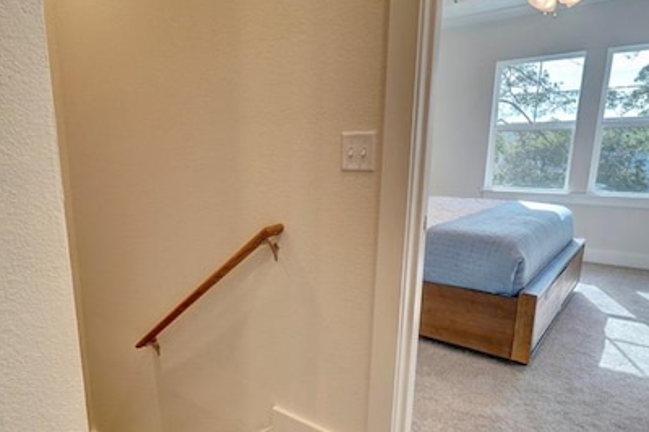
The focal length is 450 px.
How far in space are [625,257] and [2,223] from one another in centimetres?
521

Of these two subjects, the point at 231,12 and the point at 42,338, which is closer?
the point at 42,338

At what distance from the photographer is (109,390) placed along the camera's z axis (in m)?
2.60

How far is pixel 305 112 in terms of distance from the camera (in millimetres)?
1443

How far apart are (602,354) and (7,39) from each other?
3004 millimetres

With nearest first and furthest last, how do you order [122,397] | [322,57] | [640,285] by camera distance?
1. [322,57]
2. [122,397]
3. [640,285]

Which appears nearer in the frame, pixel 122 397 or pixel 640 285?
pixel 122 397

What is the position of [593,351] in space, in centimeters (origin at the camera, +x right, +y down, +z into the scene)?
(152, 79, 263)

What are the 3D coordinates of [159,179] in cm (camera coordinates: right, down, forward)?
(-73, -15, 195)

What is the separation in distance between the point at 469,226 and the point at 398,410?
156cm

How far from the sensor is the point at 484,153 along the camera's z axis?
526 cm

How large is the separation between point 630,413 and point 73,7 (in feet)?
10.5

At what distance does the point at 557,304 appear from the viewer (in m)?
2.93

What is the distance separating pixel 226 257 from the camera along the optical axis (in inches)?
68.8

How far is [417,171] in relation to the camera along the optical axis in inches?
50.4

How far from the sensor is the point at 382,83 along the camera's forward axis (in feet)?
4.23

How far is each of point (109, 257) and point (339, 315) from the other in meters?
1.51

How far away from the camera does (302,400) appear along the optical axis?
1.56 m

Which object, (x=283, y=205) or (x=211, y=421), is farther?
(x=211, y=421)

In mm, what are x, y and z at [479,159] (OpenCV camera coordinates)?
(1713, -600, 5286)

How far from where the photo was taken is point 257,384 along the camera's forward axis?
170 cm

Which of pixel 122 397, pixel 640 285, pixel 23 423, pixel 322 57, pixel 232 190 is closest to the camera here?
pixel 23 423

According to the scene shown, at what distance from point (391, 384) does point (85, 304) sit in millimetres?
2089
